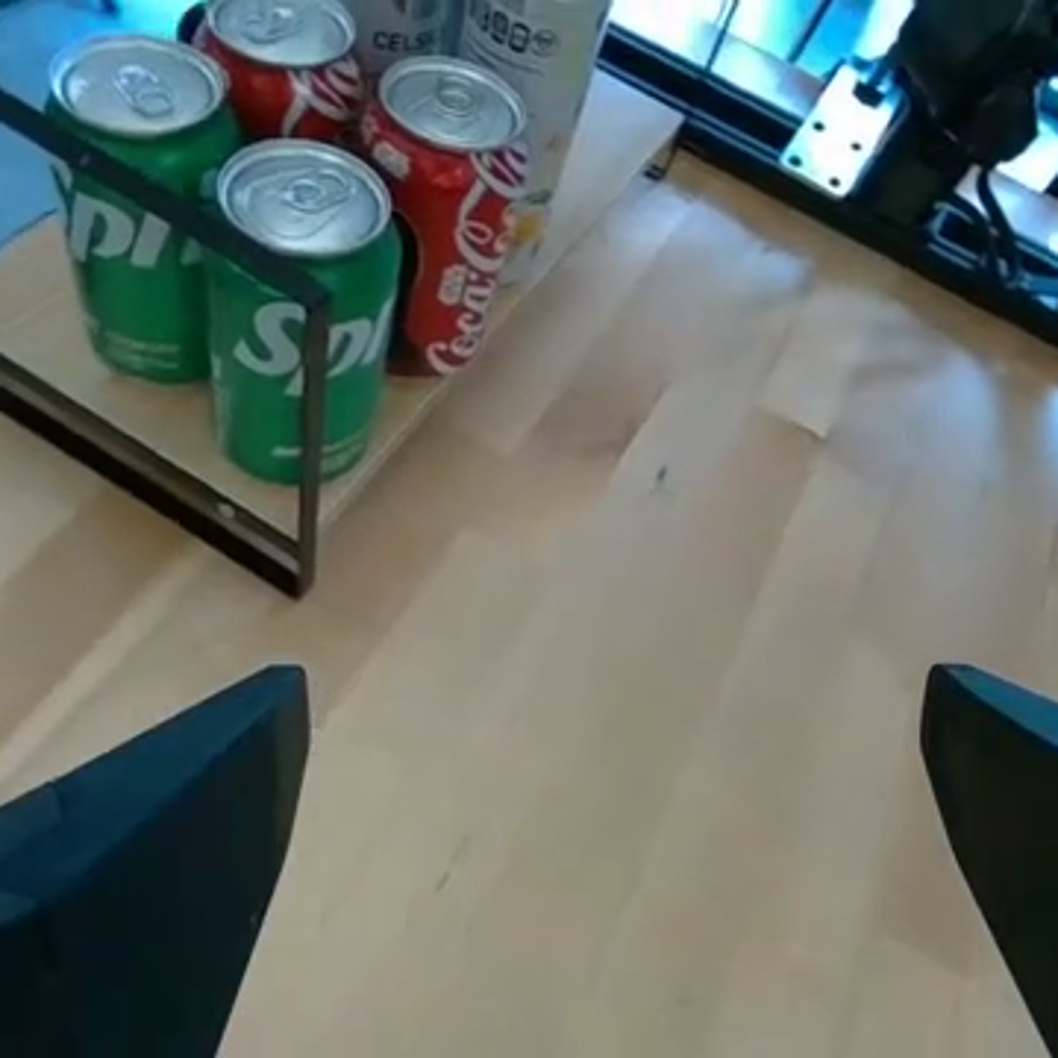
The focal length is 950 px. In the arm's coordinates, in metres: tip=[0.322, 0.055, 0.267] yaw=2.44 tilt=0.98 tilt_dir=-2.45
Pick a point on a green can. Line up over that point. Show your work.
Green can: at (139, 89)
Where the gripper would land: (355, 1038)
Gap right in the image ≈ -0.114 m
Gap up in the image ≈ 0.254 m
Image right, in the arm's axes = (cos(yaw), sin(yaw)) = (cos(2.44), sin(2.44)) = (-0.764, 0.645)
Image up, in the arm's axes = (-sin(yaw), cos(yaw)) = (-0.645, -0.764)
Move = gap right · image right + gap up · image up = -0.114 · (-0.764, 0.645) + 0.254 · (-0.645, -0.764) = (-0.077, -0.268) m
Target = tip + move = (0.322, 0.055) + (-0.077, -0.268) = (0.245, -0.213) m
Distance to move = √((-0.077)² + (-0.268)²) = 0.279 m
Lined up already (within 0.02 m)? 0.279 ≥ 0.02, so no
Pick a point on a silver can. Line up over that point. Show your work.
Silver can: at (545, 63)
Where the gripper would land: (355, 1038)
Gap right in the image ≈ 0.025 m
Gap up in the image ≈ 0.316 m
Image right, in the arm's axes = (cos(yaw), sin(yaw)) = (cos(2.44), sin(2.44)) = (-0.764, 0.645)
Image up, in the arm's axes = (-sin(yaw), cos(yaw)) = (-0.645, -0.764)
Move = gap right · image right + gap up · image up = 0.025 · (-0.764, 0.645) + 0.316 · (-0.645, -0.764) = (-0.223, -0.225) m
Target = tip + move = (0.322, 0.055) + (-0.223, -0.225) = (0.099, -0.170) m
Distance to move = √((-0.223)² + (-0.225)²) = 0.317 m
Lined up already (within 0.02 m)? 0.317 ≥ 0.02, so no
